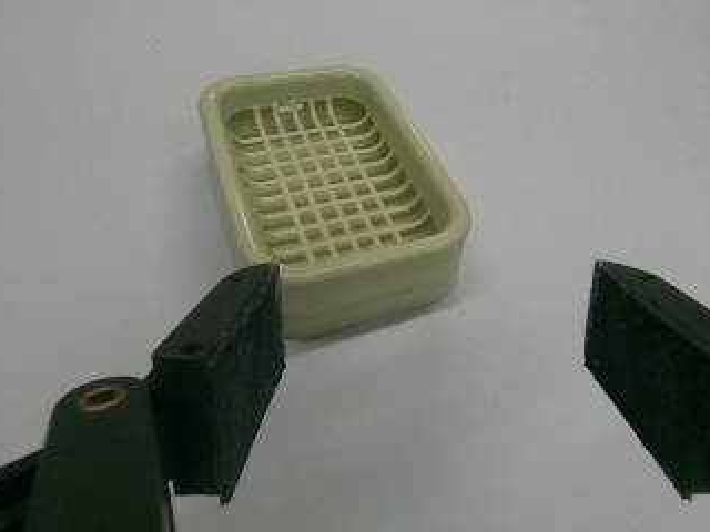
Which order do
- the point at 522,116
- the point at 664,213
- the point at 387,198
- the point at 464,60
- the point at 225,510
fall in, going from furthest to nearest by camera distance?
the point at 464,60 > the point at 522,116 > the point at 664,213 > the point at 387,198 > the point at 225,510

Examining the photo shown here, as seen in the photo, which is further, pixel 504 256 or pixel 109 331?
pixel 504 256

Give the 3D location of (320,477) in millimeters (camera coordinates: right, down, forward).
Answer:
(-10, 65, 148)

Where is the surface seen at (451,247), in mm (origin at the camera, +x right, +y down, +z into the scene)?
(35, -7, 170)

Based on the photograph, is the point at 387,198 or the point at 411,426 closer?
the point at 411,426

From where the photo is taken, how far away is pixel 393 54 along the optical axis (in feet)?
1.02

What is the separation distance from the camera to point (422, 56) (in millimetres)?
310

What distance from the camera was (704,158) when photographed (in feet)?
0.85

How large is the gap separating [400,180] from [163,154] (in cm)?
11.6

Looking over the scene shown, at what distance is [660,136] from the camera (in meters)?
0.27

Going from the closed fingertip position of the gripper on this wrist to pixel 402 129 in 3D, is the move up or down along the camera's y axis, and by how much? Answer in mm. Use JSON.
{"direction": "up", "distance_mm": 67}

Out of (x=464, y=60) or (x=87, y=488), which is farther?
(x=464, y=60)

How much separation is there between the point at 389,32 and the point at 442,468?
0.29 meters

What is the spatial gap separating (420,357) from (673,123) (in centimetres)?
23.3

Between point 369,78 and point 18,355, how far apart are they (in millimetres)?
182

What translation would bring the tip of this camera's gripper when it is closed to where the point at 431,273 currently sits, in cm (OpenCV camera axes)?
(1.1, -0.5, 6.3)

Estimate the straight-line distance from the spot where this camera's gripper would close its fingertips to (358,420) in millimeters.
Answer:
66

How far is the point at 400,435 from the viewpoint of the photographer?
6.18 inches

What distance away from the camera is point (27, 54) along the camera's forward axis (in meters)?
0.28

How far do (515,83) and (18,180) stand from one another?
0.27 meters

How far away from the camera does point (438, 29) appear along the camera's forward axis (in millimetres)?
334

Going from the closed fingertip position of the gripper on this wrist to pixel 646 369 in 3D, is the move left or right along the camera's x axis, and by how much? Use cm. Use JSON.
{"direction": "right", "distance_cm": 3.3}

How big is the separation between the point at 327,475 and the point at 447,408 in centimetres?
4.5

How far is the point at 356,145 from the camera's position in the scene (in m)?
0.23

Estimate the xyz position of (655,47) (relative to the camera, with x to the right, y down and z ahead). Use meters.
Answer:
(0.223, -0.162, 0.340)

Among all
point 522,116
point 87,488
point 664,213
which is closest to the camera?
point 87,488

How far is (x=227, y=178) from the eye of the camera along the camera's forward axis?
0.18 metres
